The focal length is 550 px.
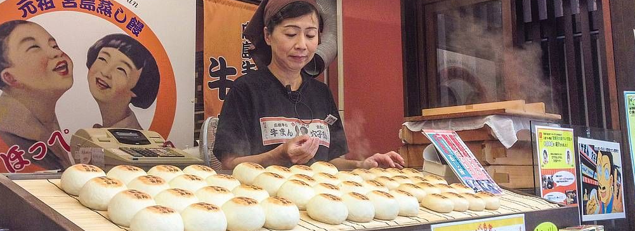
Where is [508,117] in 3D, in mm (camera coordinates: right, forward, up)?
(900, 2619, -7)

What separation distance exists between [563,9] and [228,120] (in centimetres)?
245

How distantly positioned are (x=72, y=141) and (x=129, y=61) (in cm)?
77

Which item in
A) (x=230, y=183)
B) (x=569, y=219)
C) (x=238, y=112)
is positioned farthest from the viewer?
(x=238, y=112)

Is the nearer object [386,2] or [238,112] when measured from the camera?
[238,112]

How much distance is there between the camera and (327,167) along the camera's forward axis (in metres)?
1.63

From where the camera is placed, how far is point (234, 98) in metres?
2.46

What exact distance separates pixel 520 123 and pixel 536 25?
1.49 m

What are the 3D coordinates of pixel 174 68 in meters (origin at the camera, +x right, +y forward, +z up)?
(-1.11, 4.27, 0.36)

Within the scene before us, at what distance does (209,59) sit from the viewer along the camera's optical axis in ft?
14.1

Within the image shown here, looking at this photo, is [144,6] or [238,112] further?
[144,6]

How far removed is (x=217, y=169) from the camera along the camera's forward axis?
254cm

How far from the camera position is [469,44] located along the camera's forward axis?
14.2 ft

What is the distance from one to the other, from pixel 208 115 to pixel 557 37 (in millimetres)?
2577

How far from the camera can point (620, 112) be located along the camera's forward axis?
2290 mm

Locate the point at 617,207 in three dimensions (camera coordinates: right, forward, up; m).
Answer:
(1.18, 2.18, -0.36)

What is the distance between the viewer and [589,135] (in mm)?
2128

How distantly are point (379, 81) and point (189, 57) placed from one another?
151cm

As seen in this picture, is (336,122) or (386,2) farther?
(386,2)

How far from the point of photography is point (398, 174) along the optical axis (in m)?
1.76

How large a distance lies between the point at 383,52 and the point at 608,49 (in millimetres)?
1935

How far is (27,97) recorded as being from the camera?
11.8ft

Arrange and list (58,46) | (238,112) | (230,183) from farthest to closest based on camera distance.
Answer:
(58,46), (238,112), (230,183)
